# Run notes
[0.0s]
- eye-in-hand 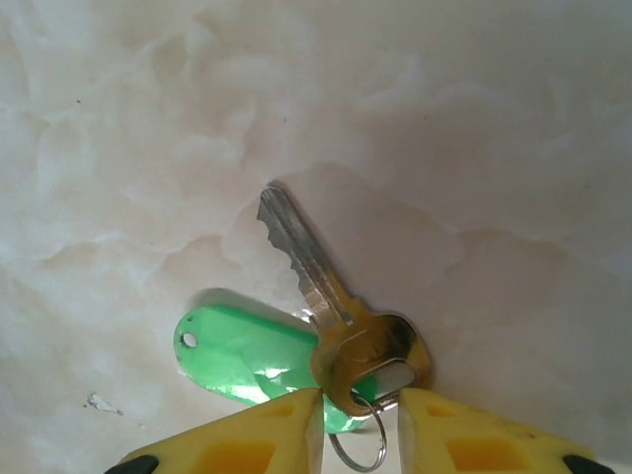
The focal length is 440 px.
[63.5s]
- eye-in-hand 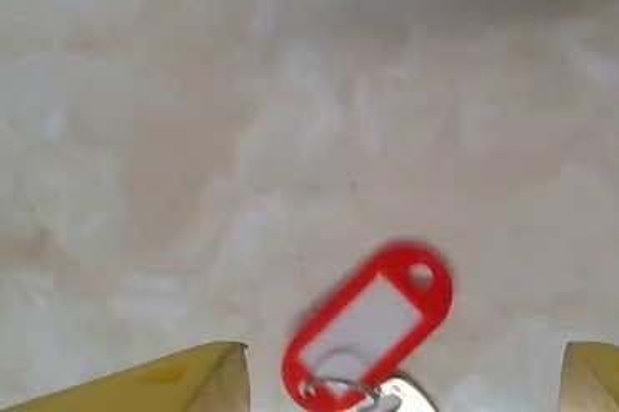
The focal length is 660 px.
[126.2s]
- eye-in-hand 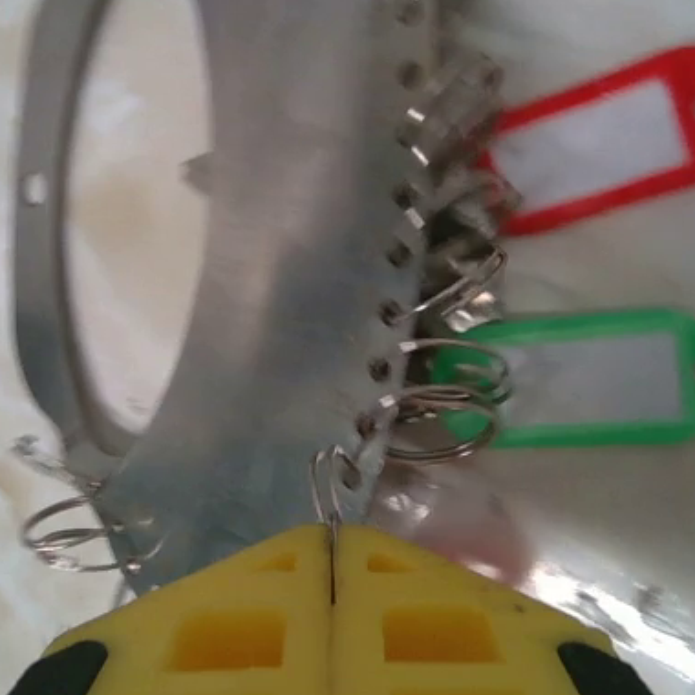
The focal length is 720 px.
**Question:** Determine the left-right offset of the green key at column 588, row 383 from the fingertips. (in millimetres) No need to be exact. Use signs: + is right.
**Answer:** 44

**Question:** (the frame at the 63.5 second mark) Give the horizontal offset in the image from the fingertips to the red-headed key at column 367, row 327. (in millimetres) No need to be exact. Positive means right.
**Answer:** -8

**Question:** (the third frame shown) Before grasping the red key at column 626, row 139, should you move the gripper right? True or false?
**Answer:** True

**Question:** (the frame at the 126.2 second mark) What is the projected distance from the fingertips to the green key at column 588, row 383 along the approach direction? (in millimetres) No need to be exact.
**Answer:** 36

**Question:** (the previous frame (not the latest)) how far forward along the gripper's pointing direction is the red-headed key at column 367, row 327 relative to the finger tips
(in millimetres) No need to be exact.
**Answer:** 54

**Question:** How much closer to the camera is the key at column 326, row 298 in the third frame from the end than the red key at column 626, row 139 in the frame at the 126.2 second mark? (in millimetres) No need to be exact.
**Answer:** 26

